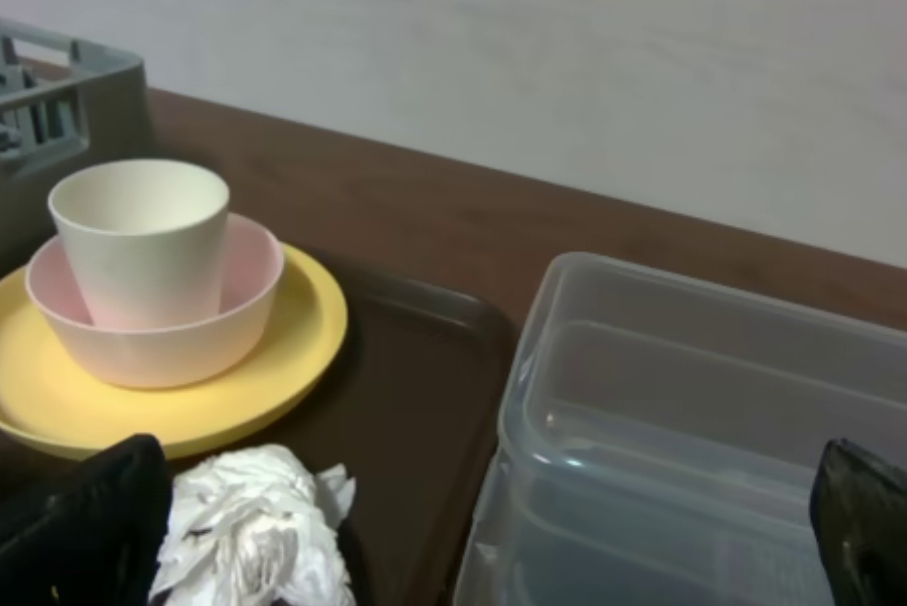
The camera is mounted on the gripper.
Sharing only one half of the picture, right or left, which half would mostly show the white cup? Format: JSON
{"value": "left"}
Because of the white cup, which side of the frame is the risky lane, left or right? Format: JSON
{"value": "left"}
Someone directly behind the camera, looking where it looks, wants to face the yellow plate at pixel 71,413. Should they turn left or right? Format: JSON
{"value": "left"}
